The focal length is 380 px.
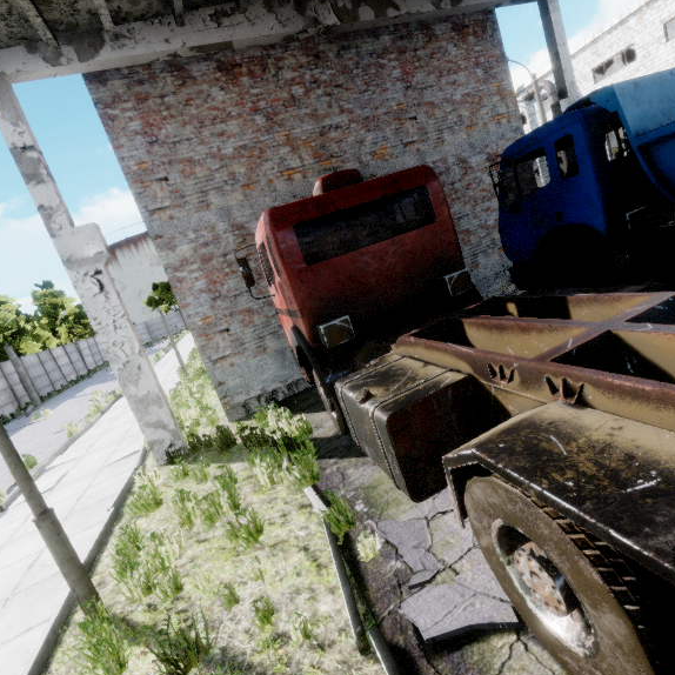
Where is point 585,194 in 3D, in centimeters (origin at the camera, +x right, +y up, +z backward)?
(399, 231, -586)

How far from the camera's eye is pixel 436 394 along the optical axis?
308cm

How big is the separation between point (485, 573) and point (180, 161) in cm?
895

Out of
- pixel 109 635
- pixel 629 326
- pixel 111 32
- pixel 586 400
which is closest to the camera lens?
pixel 586 400

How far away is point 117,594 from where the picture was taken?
446 centimetres

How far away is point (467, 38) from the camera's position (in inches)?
390

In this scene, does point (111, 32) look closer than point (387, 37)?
Yes

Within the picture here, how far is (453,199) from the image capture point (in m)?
10.2

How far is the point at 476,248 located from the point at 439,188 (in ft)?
17.6

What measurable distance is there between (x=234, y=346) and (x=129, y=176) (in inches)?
165

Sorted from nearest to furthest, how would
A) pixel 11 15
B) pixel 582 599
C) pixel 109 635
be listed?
pixel 582 599
pixel 109 635
pixel 11 15

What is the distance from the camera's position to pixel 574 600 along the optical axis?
2001 mm

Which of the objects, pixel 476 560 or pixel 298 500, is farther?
pixel 298 500

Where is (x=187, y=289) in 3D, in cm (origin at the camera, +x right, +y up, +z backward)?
(-333, 108, -845)

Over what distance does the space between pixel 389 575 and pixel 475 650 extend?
926 millimetres

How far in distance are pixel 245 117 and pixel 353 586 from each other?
29.8ft

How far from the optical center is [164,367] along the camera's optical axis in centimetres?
2432

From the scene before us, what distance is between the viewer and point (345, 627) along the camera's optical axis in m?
3.05

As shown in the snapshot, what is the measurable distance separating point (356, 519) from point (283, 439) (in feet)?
6.94

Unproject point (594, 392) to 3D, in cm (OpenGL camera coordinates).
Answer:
(143, -30, -207)

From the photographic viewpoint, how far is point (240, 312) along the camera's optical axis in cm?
883

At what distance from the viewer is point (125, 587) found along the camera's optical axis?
4.52 m

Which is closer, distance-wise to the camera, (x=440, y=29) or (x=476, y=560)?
(x=476, y=560)
